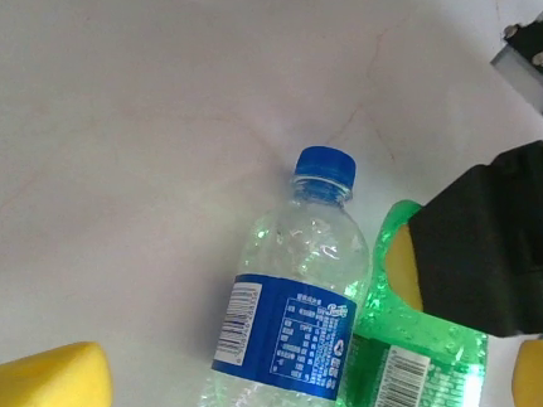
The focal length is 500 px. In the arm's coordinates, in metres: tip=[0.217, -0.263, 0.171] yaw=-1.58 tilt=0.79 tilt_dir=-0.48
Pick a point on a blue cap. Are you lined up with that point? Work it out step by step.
Blue cap: at (320, 161)
Where the gripper would land if lowered vertically: (172, 330)
Gap right in the image ~ 0.061 m
Gap up in the image ~ 0.079 m
Image right, in the arm's axes = (cos(yaw), sin(yaw)) = (cos(-1.58), sin(-1.58)) = (-0.009, -1.000)
Image up, in the arm's axes = (-sin(yaw), cos(yaw)) = (1.000, -0.009)
Move = gap right * image right + gap up * image up = 0.061 * (-0.009, -1.000) + 0.079 * (1.000, -0.009) = (0.078, -0.062) m
New position = tip + move = (0.217, -0.263) + (0.078, -0.062) = (0.295, -0.325) m
Distance to move = sqrt(0.078**2 + (-0.062)**2) = 0.100 m
Lined up (within 0.02 m)? 0.100 >= 0.02, so no
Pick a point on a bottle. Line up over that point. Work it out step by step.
Bottle: at (416, 366)
Where the gripper would land if lowered vertically: (172, 330)
Gap right in the image ~ 0.090 m
Gap up in the image ~ -0.014 m
Image right, in the arm's axes = (cos(yaw), sin(yaw)) = (cos(-1.58), sin(-1.58)) = (-0.009, -1.000)
Image up, in the arm's axes = (-sin(yaw), cos(yaw)) = (1.000, -0.009)
Move = gap right * image right + gap up * image up = 0.090 * (-0.009, -1.000) + (-0.014) * (1.000, -0.009) = (-0.015, -0.090) m
New position = tip + move = (0.217, -0.263) + (-0.015, -0.090) = (0.202, -0.353) m
Distance to move = sqrt((-0.015)**2 + (-0.090)**2) = 0.091 m
Lined up before moving (within 0.02 m)? 0.091 >= 0.02, so no
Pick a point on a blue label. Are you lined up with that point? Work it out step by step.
Blue label: at (286, 329)
Where the gripper would land if lowered vertically: (172, 330)
Gap right in the image ~ 0.035 m
Gap up in the image ~ 0.001 m
Image right, in the arm's axes = (cos(yaw), sin(yaw)) = (cos(-1.58), sin(-1.58)) = (-0.009, -1.000)
Image up, in the arm's axes = (-sin(yaw), cos(yaw)) = (1.000, -0.009)
Move = gap right * image right + gap up * image up = 0.035 * (-0.009, -1.000) + 0.001 * (1.000, -0.009) = (0.001, -0.035) m
New position = tip + move = (0.217, -0.263) + (0.001, -0.035) = (0.218, -0.298) m
Distance to move = sqrt(0.001**2 + (-0.035)**2) = 0.035 m
Lined up (within 0.02 m)? 0.035 >= 0.02, so no
